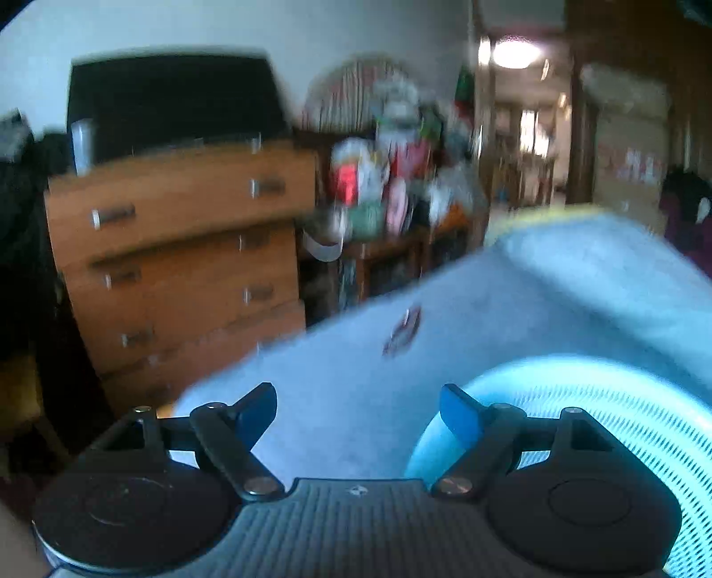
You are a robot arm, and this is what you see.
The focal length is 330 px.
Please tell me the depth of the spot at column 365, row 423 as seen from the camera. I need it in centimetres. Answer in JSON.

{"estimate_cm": 37.7}

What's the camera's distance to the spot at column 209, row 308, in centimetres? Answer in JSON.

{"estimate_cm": 113.6}

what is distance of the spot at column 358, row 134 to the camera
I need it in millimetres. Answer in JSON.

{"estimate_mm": 1756}

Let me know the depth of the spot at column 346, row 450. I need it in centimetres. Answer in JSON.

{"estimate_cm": 33.8}

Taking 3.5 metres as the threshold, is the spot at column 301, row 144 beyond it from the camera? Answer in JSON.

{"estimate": false}

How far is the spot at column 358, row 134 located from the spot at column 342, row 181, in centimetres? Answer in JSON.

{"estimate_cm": 46.3}

